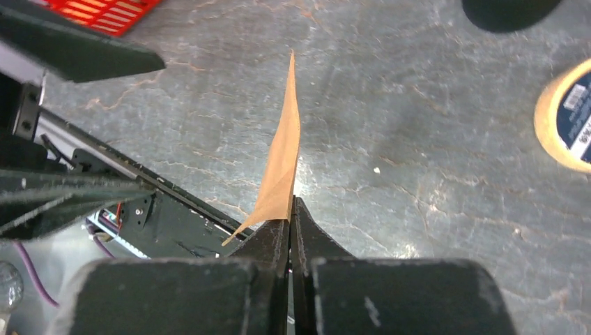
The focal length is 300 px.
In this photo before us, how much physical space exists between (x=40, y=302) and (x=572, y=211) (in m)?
0.897

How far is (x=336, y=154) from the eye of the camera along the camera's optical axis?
38.0 cm

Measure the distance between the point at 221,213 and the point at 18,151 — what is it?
0.292 metres

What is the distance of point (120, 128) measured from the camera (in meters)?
0.509

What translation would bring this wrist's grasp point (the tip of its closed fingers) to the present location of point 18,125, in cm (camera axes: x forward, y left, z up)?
(3.0, 16.4, 4.3)

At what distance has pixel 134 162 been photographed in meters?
0.503

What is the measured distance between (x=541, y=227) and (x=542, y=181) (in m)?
0.047

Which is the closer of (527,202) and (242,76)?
(527,202)

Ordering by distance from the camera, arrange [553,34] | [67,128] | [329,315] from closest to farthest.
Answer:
[329,315] < [553,34] < [67,128]

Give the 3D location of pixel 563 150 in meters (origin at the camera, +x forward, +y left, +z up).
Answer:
(0.269, -0.243, 0.016)

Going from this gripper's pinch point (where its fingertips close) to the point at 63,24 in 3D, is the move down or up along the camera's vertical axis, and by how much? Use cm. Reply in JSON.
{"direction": "up", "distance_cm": 9.4}

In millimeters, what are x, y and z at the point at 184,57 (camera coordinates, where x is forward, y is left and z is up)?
(454, 167, 168)

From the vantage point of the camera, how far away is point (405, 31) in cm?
34.3

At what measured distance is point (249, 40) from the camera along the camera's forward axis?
414mm

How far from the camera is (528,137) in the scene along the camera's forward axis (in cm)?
30.8

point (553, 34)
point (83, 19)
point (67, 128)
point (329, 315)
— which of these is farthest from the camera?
point (67, 128)

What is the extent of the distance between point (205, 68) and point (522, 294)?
486 mm

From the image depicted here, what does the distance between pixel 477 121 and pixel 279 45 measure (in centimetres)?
25.7

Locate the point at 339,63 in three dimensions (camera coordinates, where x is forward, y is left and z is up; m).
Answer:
(0.372, -0.056, 0.129)

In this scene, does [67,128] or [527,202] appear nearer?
[527,202]

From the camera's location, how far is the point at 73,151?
545 mm

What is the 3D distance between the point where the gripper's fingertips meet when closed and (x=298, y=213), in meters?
0.032

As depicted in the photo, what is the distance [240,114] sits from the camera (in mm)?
426

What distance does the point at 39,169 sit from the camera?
181 millimetres

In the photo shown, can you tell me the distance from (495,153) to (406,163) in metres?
0.090

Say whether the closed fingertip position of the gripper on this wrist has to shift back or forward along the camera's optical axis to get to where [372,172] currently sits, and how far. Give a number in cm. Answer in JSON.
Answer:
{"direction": "forward", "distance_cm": 21.6}
